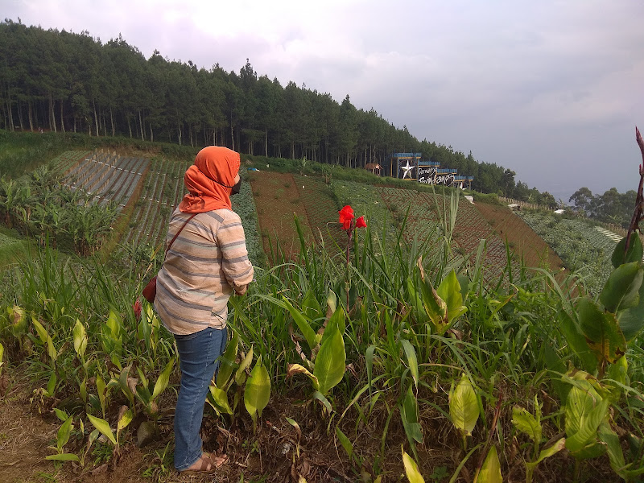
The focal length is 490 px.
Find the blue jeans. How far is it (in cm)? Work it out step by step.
Position in the image: (194, 390)
Edge pixels: (181, 470), (205, 328)
Span in pixels = sqrt((205 - 181)^2 + (470 - 328)^2) = 144 px
Real span ≈ 69.4 cm
Depth = focal length * real span / span in pixels = 490 * 69.4 / 144 = 236.2 cm
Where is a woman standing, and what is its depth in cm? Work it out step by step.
Position in the image: (200, 291)
Edge pixels: (188, 469), (212, 146)
Span in pixels = sqrt((212 - 188)^2 + (469 - 146)^2) = 324 px
Real span ≈ 156.5 cm
Depth = focal length * real span / span in pixels = 490 * 156.5 / 324 = 236.7 cm
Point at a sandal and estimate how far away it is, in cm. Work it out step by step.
Position in the image: (207, 464)
Edge pixels: (182, 474), (228, 456)
Span in pixels = sqrt((228 - 182)^2 + (474 - 456)^2) = 49 px
Real span ≈ 23.9 cm
Depth = focal length * real span / span in pixels = 490 * 23.9 / 49 = 239.0 cm
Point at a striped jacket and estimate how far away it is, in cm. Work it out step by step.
Position in the image: (201, 271)
Edge pixels: (180, 334), (222, 210)
Span in pixels = sqrt((222 - 180)^2 + (334 - 210)^2) = 131 px
Real span ≈ 62.7 cm
Depth = focal length * real span / span in pixels = 490 * 62.7 / 131 = 234.5 cm
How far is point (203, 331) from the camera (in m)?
2.346
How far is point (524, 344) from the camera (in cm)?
230.3
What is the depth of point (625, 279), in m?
1.840
